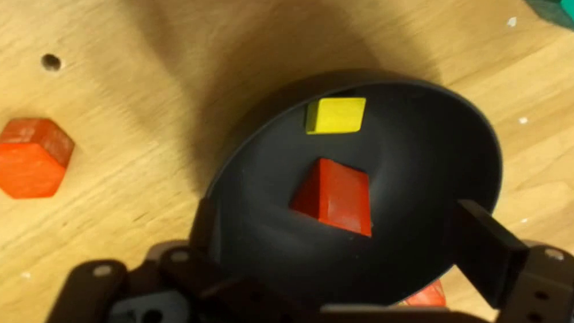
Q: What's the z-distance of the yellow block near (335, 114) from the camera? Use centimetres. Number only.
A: 23.9
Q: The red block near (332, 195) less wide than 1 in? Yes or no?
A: No.
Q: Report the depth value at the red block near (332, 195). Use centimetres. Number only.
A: 26.5
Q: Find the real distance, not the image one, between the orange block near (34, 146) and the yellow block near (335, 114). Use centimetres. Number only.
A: 16.0
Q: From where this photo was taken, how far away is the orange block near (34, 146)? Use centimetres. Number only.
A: 21.2
